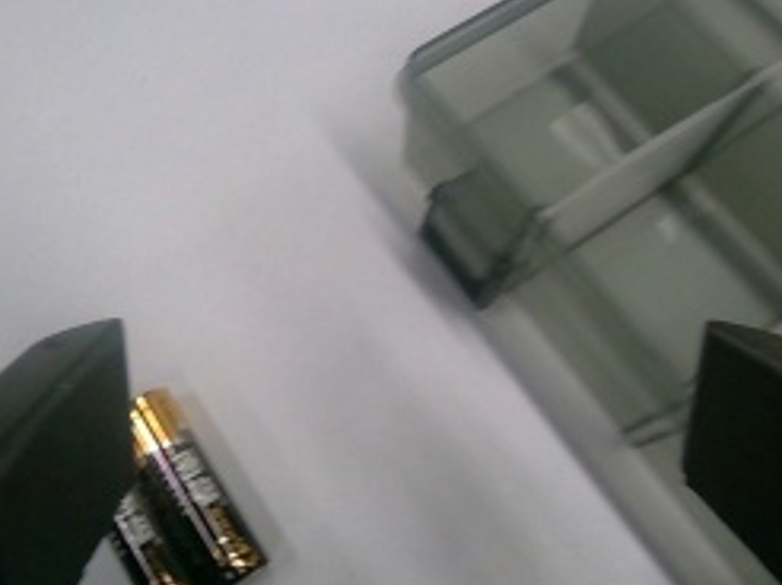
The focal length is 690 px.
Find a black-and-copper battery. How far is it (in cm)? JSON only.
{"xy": [224, 554], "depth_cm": 15.3}
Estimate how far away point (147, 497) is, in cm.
15.7
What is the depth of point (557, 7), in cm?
17.6
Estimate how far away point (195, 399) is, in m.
0.177
